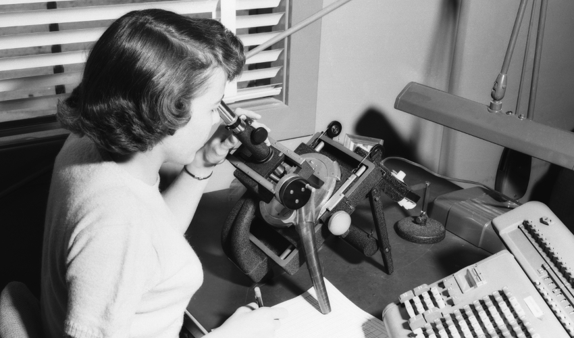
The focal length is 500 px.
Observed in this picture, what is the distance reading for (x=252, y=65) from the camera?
4.78 ft

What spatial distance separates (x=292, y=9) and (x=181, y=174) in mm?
562

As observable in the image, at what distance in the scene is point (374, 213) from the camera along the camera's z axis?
3.51ft

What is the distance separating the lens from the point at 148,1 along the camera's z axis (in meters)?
1.19

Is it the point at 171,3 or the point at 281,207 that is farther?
the point at 171,3

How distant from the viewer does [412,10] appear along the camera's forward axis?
1579 mm

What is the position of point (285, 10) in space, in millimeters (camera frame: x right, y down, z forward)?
(-5, -429, 1345)

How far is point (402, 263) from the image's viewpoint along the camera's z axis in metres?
1.13

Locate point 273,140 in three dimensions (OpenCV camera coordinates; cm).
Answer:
(-3, -6, 100)

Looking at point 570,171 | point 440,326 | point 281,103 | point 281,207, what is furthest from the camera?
point 570,171

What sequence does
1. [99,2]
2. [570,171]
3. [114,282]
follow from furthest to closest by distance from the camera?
[570,171] > [99,2] > [114,282]

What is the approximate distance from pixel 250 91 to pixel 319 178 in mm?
499

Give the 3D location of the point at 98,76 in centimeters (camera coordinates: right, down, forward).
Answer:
(-27, -13, 70)

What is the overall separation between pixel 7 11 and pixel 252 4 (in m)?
0.57

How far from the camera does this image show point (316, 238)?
100cm

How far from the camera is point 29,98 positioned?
1.12 m

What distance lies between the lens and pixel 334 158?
1.08 m

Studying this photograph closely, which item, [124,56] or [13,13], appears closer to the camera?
[124,56]

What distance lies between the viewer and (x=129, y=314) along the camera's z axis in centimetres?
68

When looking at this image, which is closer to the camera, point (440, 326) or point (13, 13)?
point (440, 326)

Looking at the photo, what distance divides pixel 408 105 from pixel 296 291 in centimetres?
53

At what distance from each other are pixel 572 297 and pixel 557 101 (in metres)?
1.79

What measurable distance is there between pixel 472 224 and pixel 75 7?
104 cm
